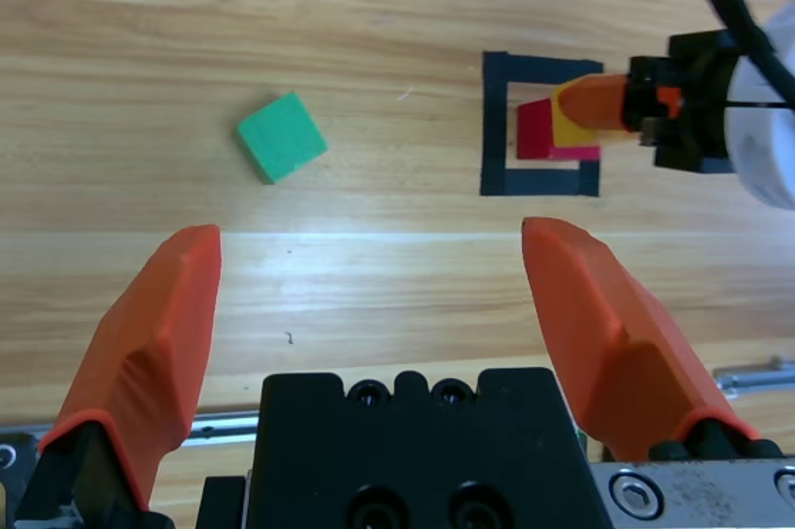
[request] The tape square doesn't move. Which way, right or left, does the green cube at 280,137 need to travel in the image to reach it?
[A] left
[B] right
[reply] B
[request] Is the green cube at 280,137 narrow enough for a parallel gripper with a 0.09 meters stroke?
[A] Yes
[B] No
[reply] A
